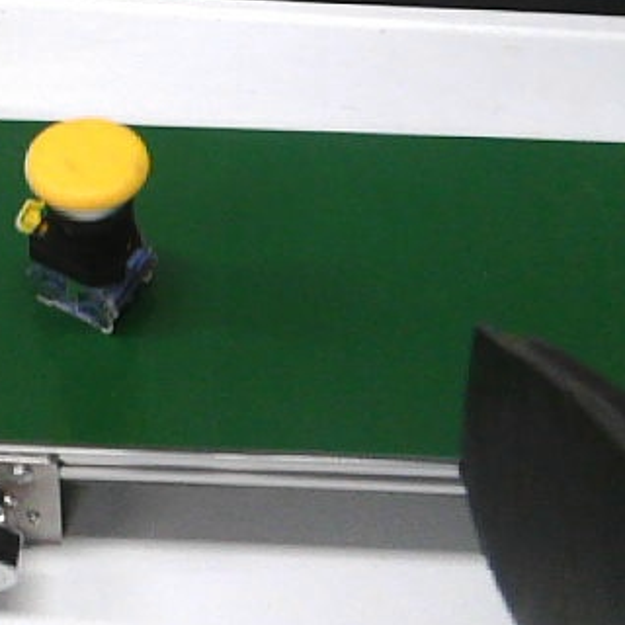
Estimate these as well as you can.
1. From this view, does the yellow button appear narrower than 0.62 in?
Nope
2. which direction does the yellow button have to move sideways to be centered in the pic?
Right
